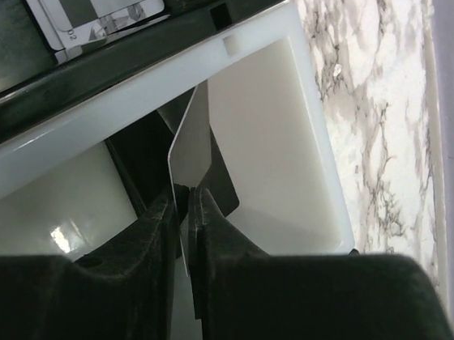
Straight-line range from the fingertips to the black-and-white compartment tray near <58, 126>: 7.3 centimeters.
